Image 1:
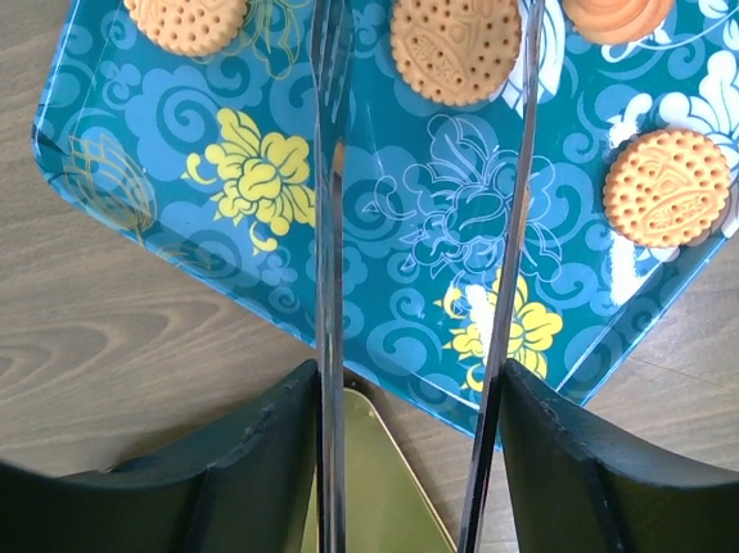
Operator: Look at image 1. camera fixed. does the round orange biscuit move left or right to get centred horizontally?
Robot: right
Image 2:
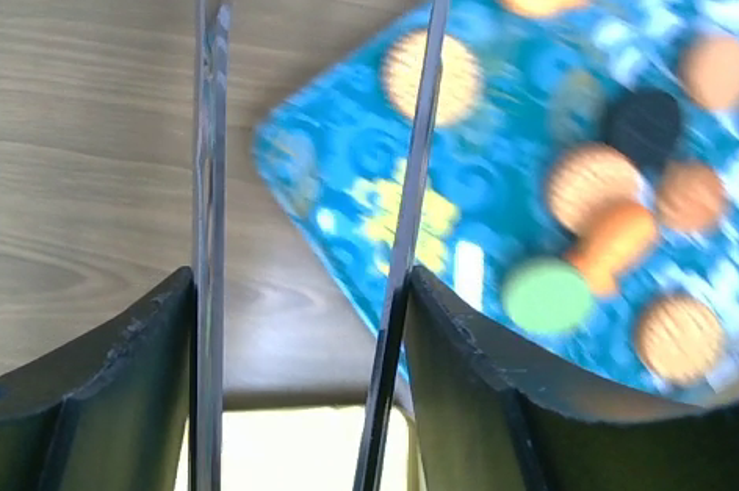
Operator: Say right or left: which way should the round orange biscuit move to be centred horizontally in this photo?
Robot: left
